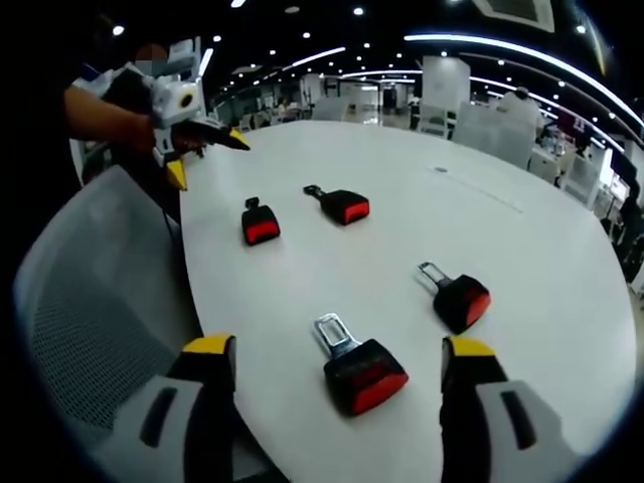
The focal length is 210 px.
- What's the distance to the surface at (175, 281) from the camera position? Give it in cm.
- 25 centimetres.
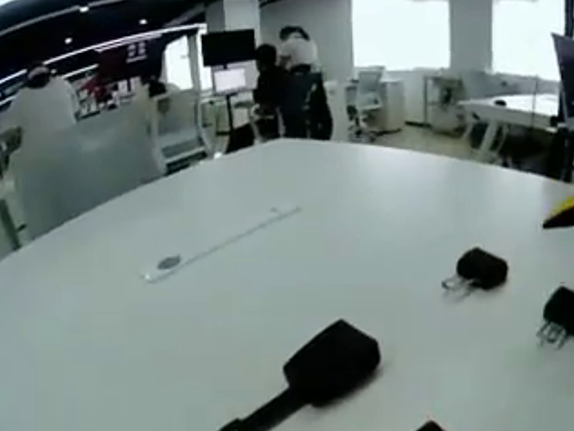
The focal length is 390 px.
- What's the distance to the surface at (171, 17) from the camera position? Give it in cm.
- 670 centimetres.
